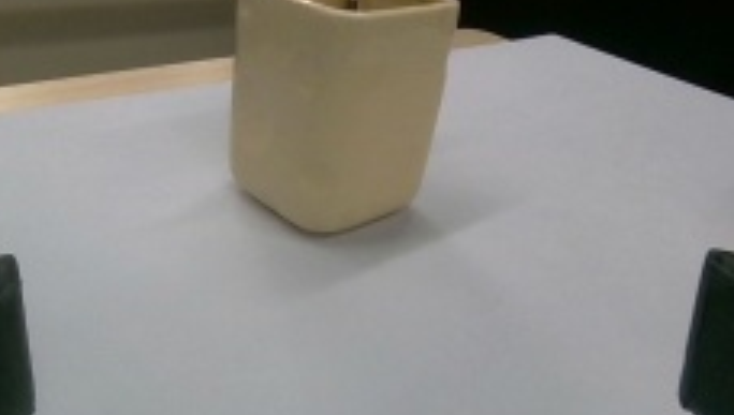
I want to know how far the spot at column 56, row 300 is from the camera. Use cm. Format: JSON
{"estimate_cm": 26.9}
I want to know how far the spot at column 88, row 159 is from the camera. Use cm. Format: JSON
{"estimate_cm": 37.4}
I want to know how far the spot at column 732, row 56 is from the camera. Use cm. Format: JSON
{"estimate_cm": 116.1}
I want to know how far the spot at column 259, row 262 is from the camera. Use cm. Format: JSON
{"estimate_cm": 31.6}
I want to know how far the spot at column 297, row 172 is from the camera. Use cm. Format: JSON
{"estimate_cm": 32.1}
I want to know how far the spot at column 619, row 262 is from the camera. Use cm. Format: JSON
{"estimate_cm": 36.6}
